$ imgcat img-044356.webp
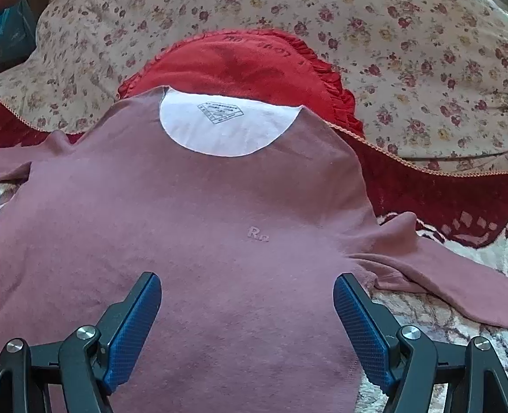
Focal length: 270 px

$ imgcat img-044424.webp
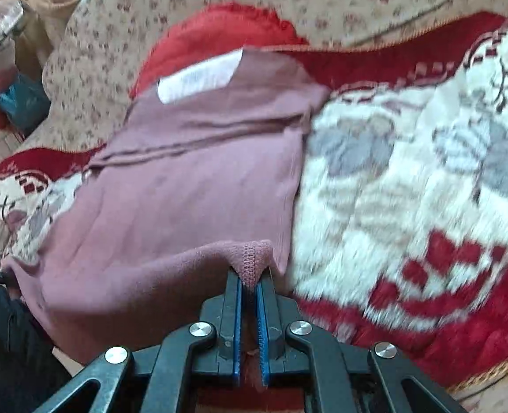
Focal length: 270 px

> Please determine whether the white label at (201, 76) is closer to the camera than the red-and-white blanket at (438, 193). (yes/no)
No.
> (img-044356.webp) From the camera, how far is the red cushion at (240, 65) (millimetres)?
351
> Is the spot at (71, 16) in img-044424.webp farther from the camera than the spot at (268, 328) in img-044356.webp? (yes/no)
Yes.
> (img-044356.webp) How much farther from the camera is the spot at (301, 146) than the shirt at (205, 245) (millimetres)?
75
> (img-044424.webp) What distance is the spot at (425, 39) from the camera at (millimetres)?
374
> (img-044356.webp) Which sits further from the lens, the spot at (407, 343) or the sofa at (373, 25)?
sofa at (373, 25)
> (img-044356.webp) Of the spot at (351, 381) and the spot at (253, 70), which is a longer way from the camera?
spot at (253, 70)
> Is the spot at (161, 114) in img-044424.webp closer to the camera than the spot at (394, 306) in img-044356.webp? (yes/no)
No.
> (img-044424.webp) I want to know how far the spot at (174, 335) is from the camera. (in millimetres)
72
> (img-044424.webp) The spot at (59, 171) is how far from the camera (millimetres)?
581
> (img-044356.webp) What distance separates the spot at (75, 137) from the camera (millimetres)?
386
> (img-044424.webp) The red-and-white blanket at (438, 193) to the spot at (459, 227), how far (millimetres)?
37
